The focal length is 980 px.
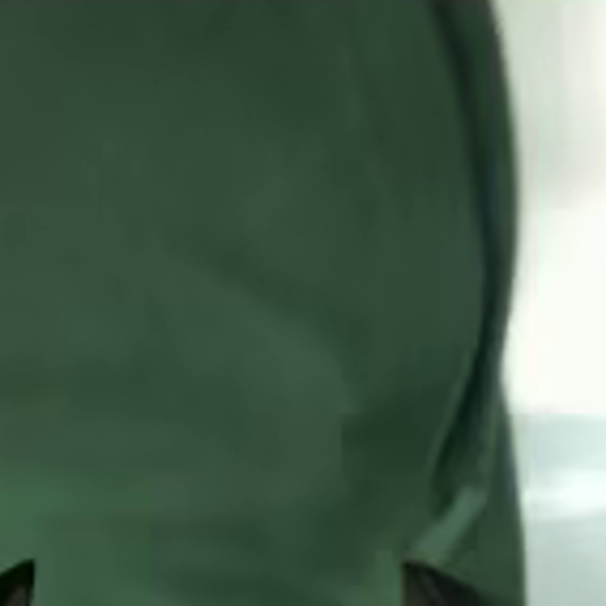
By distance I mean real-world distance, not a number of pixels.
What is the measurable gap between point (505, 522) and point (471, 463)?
0.02m

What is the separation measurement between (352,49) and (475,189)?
0.03m

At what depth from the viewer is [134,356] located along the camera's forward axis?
0.22m

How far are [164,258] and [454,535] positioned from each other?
9.0cm

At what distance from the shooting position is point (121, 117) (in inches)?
7.84

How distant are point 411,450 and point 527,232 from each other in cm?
5.7

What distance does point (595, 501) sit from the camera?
20.4 centimetres

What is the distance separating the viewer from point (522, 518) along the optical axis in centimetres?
21.2

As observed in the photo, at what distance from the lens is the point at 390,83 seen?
0.587 feet

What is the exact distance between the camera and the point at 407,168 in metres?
0.19

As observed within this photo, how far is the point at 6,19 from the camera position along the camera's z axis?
0.650ft

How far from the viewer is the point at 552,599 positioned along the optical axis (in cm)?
21.9

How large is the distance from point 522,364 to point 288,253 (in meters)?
0.05

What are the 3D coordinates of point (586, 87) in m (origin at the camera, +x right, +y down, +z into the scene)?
(0.046, -0.035, 0.170)

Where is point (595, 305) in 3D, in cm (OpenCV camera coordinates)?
(5.3, 0.1, 18.7)

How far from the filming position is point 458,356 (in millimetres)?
200

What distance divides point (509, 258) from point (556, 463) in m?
0.05

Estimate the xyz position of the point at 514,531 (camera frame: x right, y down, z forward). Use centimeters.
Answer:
(4.6, 5.0, 21.5)
